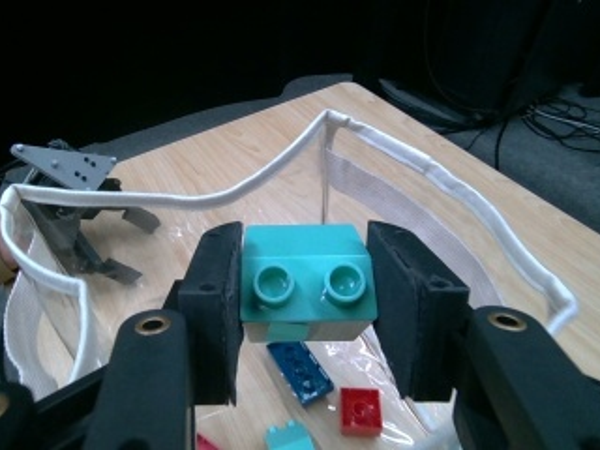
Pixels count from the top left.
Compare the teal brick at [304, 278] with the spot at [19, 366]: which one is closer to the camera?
It looks like the teal brick at [304, 278] is nearer.
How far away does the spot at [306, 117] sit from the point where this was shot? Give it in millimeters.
About 648 mm.
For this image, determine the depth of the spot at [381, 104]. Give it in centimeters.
Approximately 68.3 cm.
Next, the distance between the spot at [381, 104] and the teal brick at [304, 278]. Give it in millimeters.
Looks like 639 mm.
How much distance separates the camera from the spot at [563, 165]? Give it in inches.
63.9 in, roughly.
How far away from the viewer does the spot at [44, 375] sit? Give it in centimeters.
I'd say 20.7 cm.
